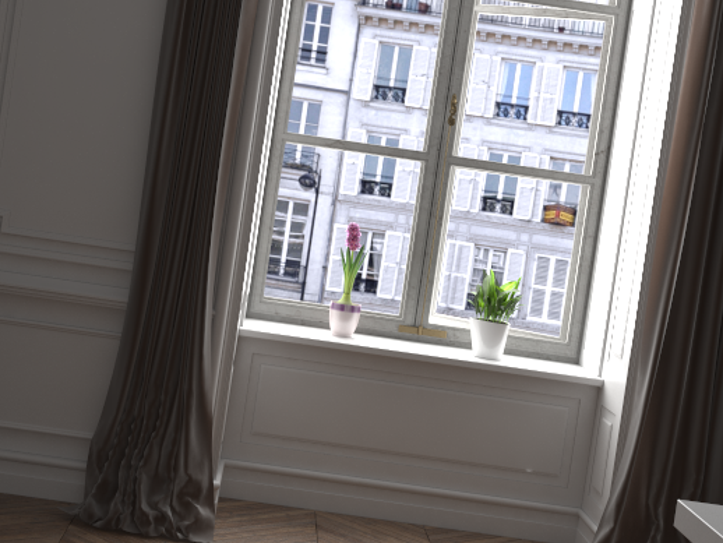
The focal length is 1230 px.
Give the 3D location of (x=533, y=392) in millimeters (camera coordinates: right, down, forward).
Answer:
(696, 488, 5085)

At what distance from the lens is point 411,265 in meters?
5.32

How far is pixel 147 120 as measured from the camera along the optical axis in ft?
14.9

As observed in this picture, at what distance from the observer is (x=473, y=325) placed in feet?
16.9

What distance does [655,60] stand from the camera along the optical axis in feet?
16.0

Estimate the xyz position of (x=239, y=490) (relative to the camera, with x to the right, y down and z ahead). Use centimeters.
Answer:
(-49, 88, 502)

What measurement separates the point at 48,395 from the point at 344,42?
4.13m

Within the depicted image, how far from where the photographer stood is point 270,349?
5003 millimetres

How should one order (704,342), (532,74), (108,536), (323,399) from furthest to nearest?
(532,74)
(323,399)
(704,342)
(108,536)

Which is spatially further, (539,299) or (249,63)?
(539,299)

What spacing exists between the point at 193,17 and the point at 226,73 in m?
0.24

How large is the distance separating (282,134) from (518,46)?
333 centimetres

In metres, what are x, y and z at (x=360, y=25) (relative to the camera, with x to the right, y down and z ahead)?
(0.00, -1.62, 8.07)

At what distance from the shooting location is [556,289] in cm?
821

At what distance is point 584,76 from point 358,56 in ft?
4.88

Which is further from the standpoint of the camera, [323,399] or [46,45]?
[323,399]

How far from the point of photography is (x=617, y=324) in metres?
4.94

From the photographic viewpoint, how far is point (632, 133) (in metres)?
5.03

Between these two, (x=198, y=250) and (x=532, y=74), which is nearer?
(x=198, y=250)

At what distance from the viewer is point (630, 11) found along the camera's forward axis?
531cm

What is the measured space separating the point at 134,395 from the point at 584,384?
1823 mm

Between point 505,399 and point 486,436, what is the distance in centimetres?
17

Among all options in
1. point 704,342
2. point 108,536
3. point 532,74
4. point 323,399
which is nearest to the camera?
point 108,536
